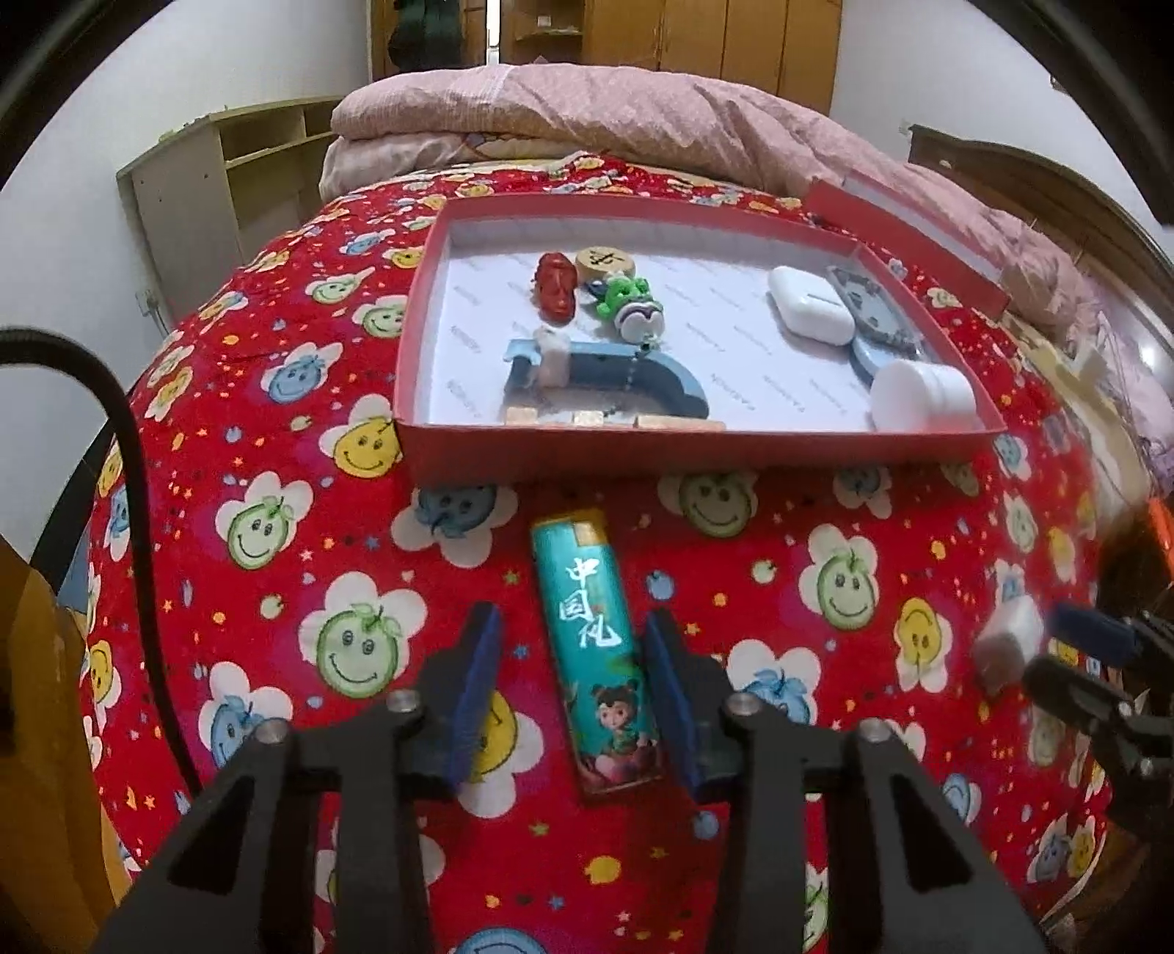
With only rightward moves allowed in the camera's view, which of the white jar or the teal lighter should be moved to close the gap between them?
the teal lighter

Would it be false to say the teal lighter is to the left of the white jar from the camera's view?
no

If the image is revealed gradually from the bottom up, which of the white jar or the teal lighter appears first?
the teal lighter

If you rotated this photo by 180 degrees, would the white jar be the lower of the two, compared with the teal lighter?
yes

